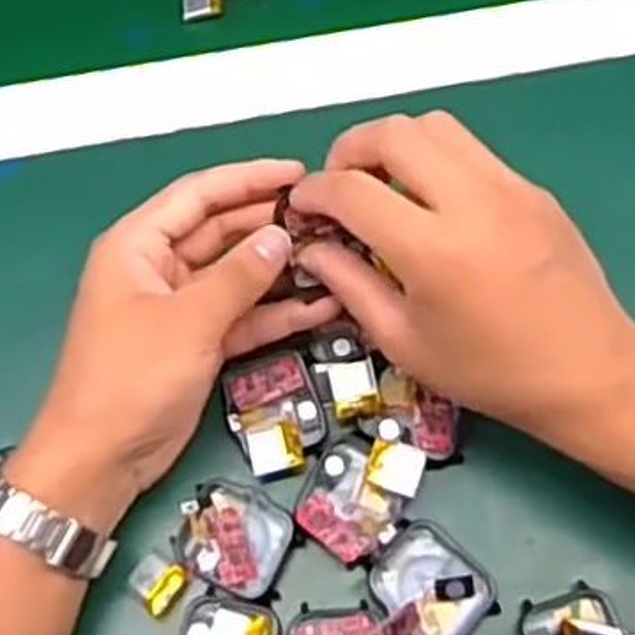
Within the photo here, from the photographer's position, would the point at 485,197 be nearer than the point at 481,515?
Yes

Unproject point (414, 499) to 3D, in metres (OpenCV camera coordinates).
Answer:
(0.039, 0.072, 0.444)

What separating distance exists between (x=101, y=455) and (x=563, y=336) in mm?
169

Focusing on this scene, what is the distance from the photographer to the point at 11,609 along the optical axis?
0.382m

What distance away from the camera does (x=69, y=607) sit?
0.398 metres

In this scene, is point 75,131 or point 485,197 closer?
point 485,197

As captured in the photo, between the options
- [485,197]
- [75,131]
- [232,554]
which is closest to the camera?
[485,197]

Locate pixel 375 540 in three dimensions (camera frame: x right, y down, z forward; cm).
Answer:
(2.2, 8.5, 43.0)

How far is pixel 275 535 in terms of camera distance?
0.443m

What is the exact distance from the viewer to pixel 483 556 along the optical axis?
440mm

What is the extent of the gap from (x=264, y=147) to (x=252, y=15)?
0.072 meters

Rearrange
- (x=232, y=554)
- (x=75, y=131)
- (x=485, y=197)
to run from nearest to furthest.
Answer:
(x=485, y=197), (x=232, y=554), (x=75, y=131)

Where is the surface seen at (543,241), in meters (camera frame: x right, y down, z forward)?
(0.079, -0.027, 0.377)

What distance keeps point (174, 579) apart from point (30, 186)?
0.207 metres

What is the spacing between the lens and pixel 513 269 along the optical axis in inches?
14.61

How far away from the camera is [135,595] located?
433mm

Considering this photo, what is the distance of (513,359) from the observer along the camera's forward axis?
379 millimetres

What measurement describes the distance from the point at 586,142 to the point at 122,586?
28.7 centimetres

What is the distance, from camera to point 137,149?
0.534 meters

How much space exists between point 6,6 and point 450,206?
552 mm

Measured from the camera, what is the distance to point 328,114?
0.527m

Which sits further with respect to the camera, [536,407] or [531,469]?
[531,469]

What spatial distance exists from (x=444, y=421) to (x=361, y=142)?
0.127 m
